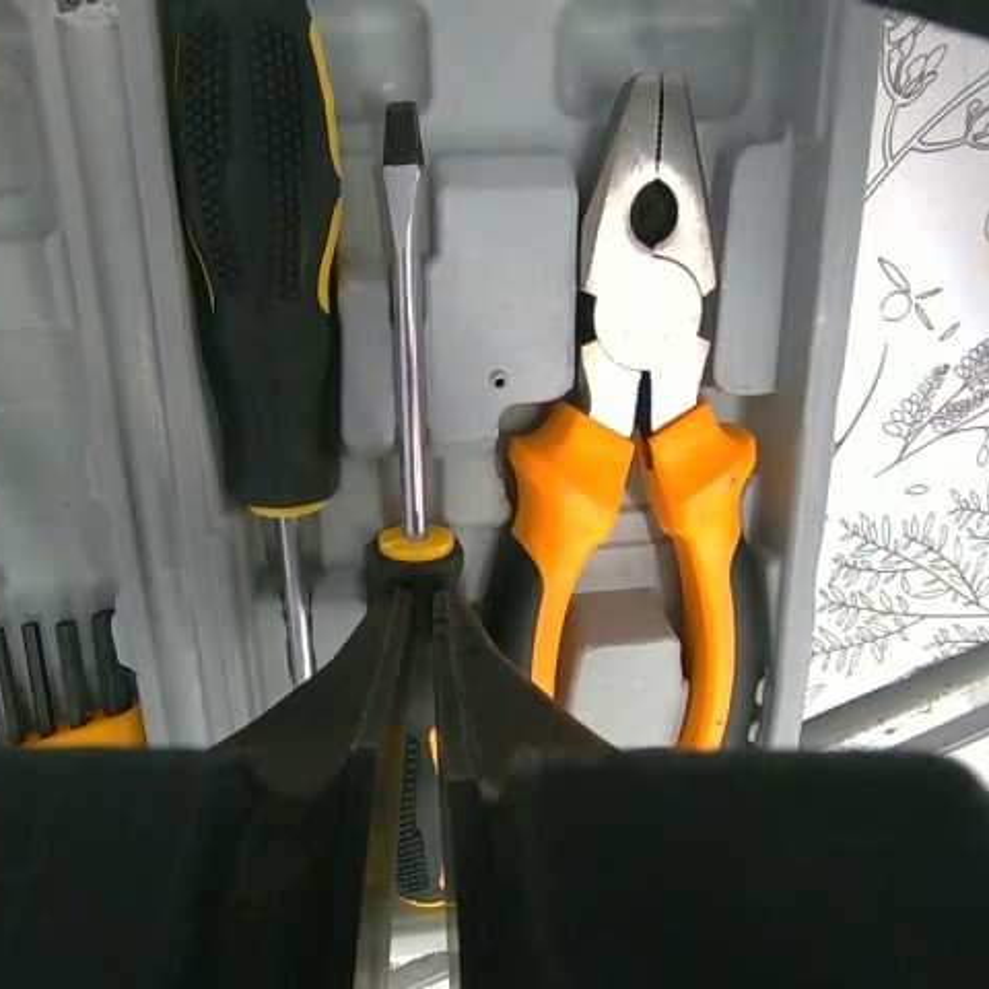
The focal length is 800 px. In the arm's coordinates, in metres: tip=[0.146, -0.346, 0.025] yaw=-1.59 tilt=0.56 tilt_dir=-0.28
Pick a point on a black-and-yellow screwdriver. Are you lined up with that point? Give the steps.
Black-and-yellow screwdriver: pixel (256, 149)
Spot straight below the gripper: (409, 579)
Gap right in the image ~ -0.024 m
Gap up in the image ~ 0.077 m
Image right, in the arm's axes = (cos(yaw), sin(yaw)) = (cos(-1.59), sin(-1.59)) = (-0.019, -1.000)
Image up, in the arm's axes = (-sin(yaw), cos(yaw)) = (1.000, -0.019)
Move = gap right * image right + gap up * image up = -0.024 * (-0.019, -1.000) + 0.077 * (1.000, -0.019) = (0.077, 0.023) m
New position = tip + move = (0.146, -0.346) + (0.077, 0.023) = (0.223, -0.323) m
Length of the move = sqrt(0.077**2 + 0.023**2) = 0.080 m
Lined up (within 0.02 m)? 0.080 >= 0.02, so no
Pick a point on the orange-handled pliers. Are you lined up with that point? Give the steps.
Orange-handled pliers: pixel (645, 237)
Spot straight below the gripper: (409, 579)
Gap right in the image ~ 0.040 m
Gap up in the image ~ 0.065 m
Image right, in the arm's axes = (cos(yaw), sin(yaw)) = (cos(-1.59), sin(-1.59)) = (-0.019, -1.000)
Image up, in the arm's axes = (-sin(yaw), cos(yaw)) = (1.000, -0.019)
Move = gap right * image right + gap up * image up = 0.040 * (-0.019, -1.000) + 0.065 * (1.000, -0.019) = (0.064, -0.041) m
New position = tip + move = (0.146, -0.346) + (0.064, -0.041) = (0.210, -0.387) m
Length of the move = sqrt(0.064**2 + (-0.041)**2) = 0.076 m
Lined up (within 0.02 m)? 0.076 >= 0.02, so no
